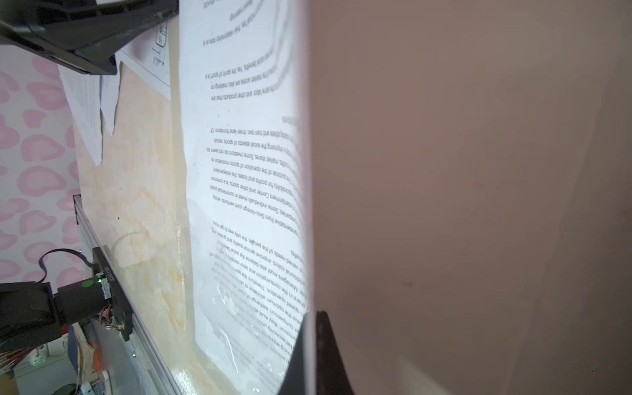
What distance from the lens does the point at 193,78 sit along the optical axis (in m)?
0.152

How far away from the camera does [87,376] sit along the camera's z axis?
61.9 centimetres

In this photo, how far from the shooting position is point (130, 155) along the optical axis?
0.871ft

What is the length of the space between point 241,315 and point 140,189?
0.684 ft

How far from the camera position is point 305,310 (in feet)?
0.399

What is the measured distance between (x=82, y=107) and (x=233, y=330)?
1.530 feet

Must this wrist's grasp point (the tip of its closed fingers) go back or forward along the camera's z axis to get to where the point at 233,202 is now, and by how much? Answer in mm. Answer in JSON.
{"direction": "forward", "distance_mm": 48}

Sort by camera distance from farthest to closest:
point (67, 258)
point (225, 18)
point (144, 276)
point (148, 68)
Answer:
point (67, 258) → point (144, 276) → point (148, 68) → point (225, 18)

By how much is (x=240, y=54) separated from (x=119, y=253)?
0.406m

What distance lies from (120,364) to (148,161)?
498mm

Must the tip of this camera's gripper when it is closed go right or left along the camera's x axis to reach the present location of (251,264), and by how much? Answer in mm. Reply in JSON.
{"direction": "left", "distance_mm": 38}

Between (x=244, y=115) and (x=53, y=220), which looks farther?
(x=53, y=220)

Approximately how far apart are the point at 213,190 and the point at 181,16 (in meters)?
0.112

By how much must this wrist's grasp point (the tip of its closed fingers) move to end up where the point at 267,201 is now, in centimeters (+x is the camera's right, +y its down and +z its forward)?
(-2.5, -4.9, 2.8)

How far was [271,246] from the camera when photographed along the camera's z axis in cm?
12.7

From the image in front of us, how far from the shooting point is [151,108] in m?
0.208

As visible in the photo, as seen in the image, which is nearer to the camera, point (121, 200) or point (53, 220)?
point (121, 200)

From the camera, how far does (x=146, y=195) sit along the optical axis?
251 millimetres

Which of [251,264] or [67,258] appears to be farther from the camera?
[67,258]

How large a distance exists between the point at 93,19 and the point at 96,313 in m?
0.461

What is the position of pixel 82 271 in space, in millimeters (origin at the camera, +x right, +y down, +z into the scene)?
(-682, 199, 650)

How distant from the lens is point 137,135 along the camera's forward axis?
24.4 centimetres

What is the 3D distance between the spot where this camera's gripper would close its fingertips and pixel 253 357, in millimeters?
88

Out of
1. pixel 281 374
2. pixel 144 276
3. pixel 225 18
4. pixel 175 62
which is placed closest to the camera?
pixel 225 18

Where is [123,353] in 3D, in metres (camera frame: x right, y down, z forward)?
(-0.379, 0.289, 0.440)

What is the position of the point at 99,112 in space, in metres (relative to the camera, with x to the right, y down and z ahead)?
(-0.309, -0.116, 0.318)

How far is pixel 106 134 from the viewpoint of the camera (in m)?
0.316
